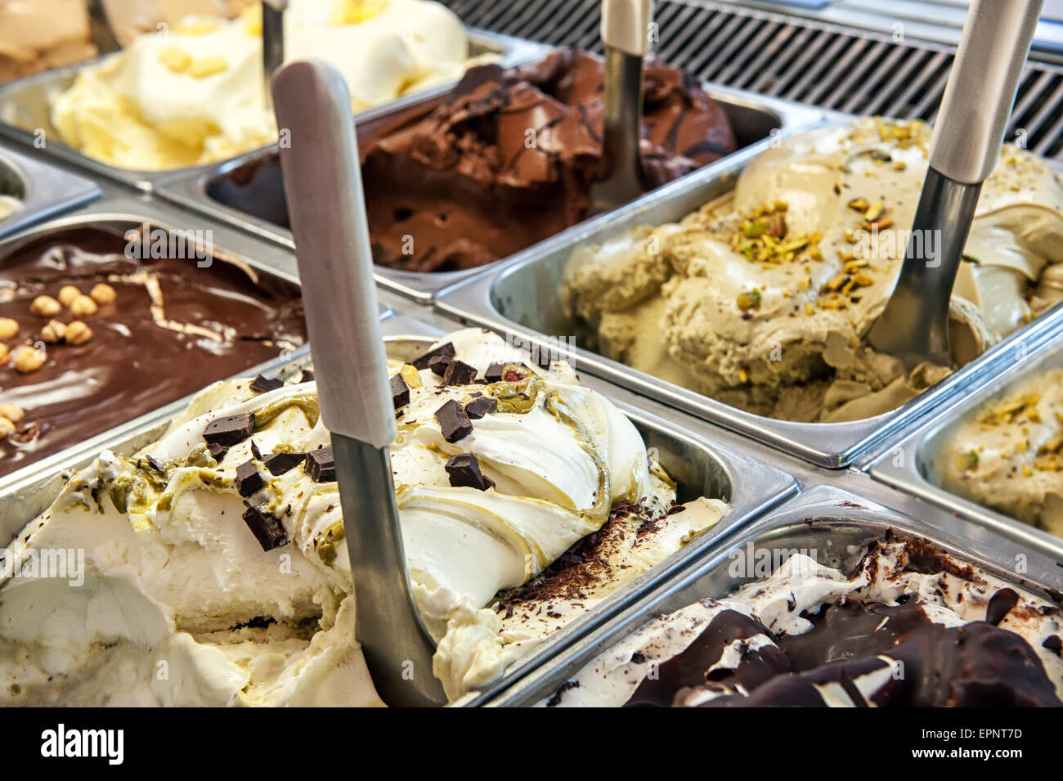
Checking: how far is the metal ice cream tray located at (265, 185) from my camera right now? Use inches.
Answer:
32.1 inches
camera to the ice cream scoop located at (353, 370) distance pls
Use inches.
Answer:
18.2 inches
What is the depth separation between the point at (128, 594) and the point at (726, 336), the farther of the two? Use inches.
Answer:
4.4 inches
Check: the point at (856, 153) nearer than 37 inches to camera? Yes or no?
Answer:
yes
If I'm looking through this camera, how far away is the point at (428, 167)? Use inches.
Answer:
31.2 inches
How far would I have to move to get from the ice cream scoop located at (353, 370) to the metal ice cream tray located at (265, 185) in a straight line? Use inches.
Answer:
14.9 inches
